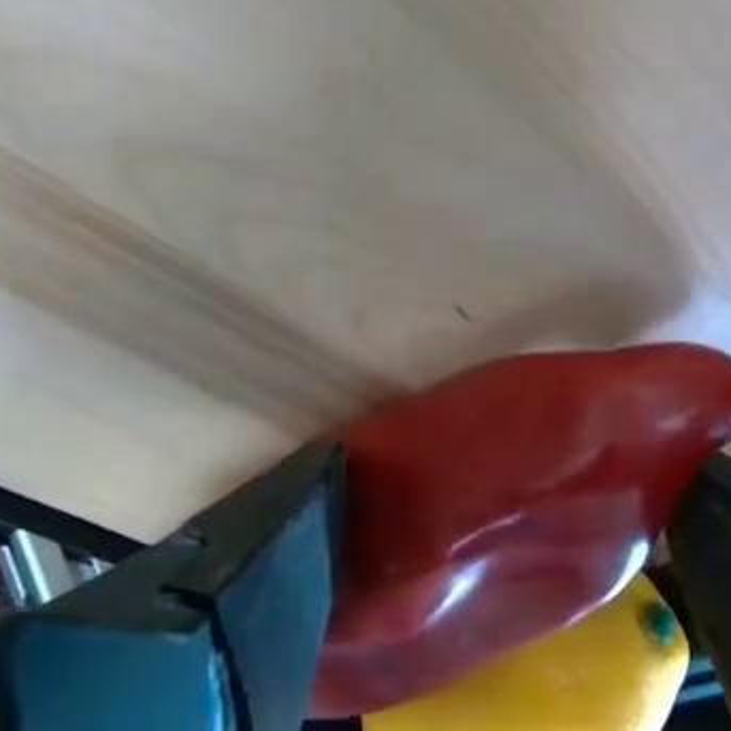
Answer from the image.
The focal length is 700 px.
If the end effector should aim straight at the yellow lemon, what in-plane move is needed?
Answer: 0.5 inches to the right / 1.3 inches down
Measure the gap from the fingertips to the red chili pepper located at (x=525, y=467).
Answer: about 0.7 inches
